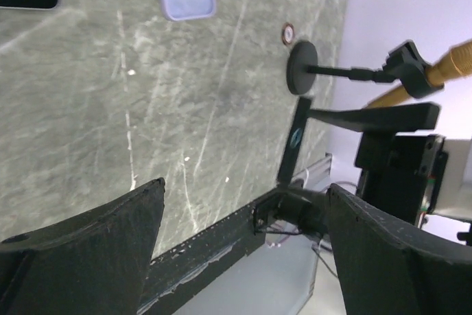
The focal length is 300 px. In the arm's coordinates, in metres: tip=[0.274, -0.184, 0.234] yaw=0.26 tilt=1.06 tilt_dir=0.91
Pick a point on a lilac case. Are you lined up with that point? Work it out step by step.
Lilac case: at (187, 1)
Going straight down, the gripper lands at: (53, 123)
Gap right in the image: about 0.164 m
Gap up in the image: about 0.122 m
Image right, in the arm's axes = (cos(yaw), sin(yaw)) = (cos(0.26), sin(0.26)) = (0.966, 0.257)
Image up, in the arm's axes = (-sin(yaw), cos(yaw)) = (-0.257, 0.966)
Move = gap right * image right + gap up * image up = 0.164 * (0.966, 0.257) + 0.122 * (-0.257, 0.966) = (0.127, 0.160) m
New position = tip + move = (0.274, -0.184) + (0.127, 0.160) = (0.401, -0.024) m
Distance to move = sqrt(0.127^2 + 0.160^2) = 0.204 m
Lined up (within 0.02 m)? 0.204 >= 0.02, so no
